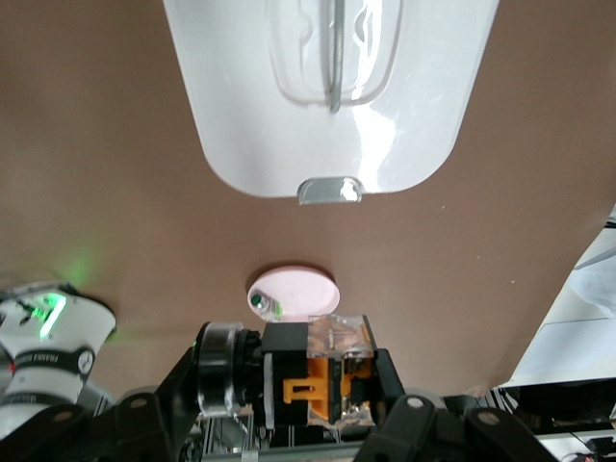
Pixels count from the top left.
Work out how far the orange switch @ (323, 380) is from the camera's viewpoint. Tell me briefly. The range from the camera to the orange switch @ (323, 380) is 5.0 inches.
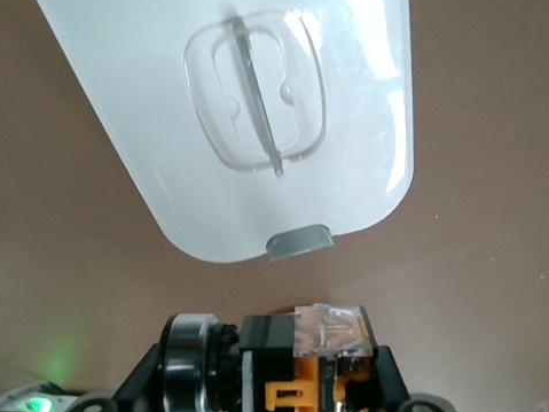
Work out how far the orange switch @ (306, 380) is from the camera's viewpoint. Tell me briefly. The range from the camera to the orange switch @ (306, 380) is 5.0 inches.
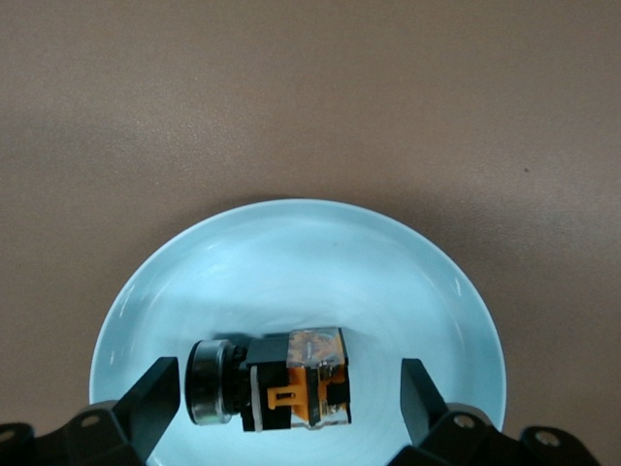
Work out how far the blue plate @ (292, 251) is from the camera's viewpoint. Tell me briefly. The range from the camera to the blue plate @ (292, 251) is 6.7 inches.
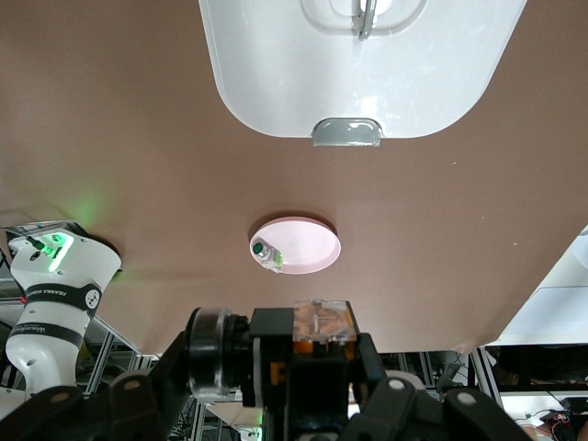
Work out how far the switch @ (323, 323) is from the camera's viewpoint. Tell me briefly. The range from the camera to the switch @ (323, 323) is 5.5 inches.
